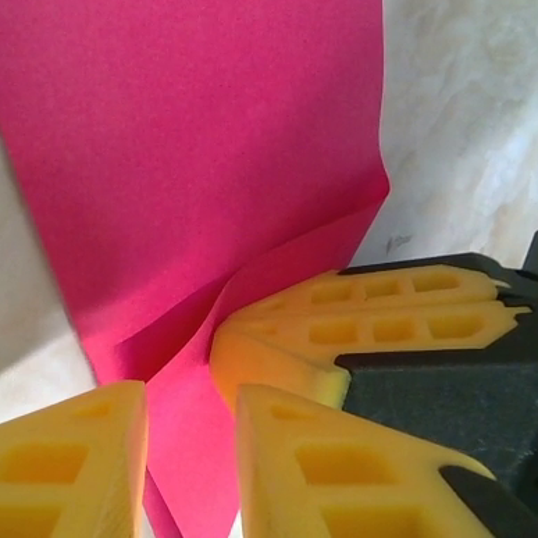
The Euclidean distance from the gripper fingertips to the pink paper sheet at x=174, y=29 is 7 cm.
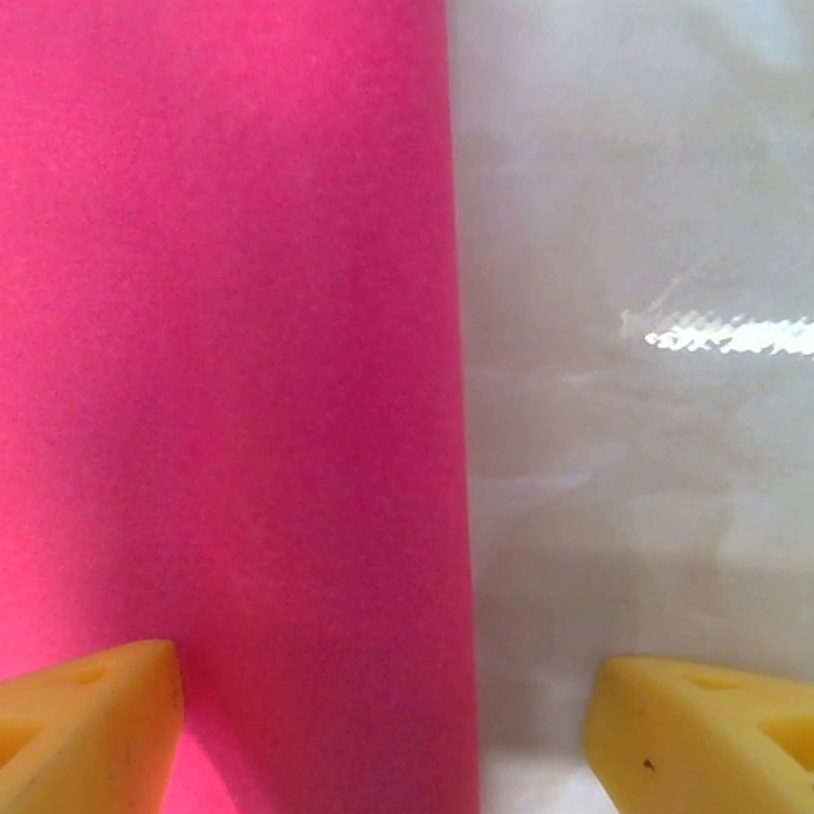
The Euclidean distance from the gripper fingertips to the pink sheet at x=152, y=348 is 5 cm.
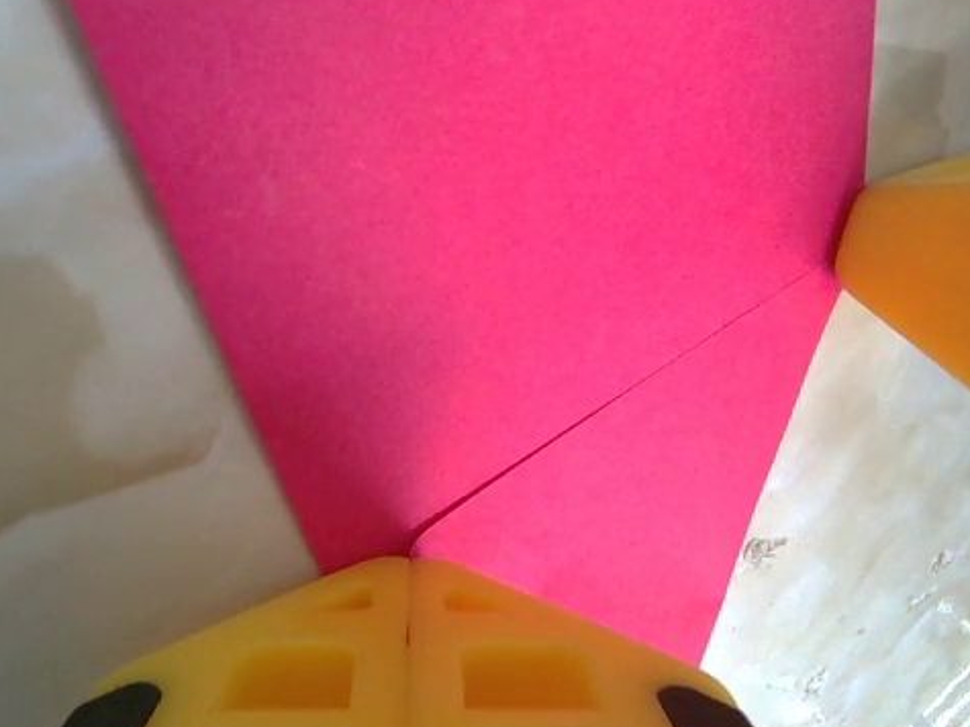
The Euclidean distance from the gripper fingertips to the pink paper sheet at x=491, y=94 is 6 cm.
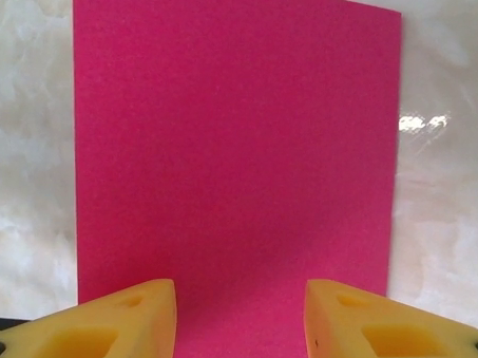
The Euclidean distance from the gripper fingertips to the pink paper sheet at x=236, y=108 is 4 cm.
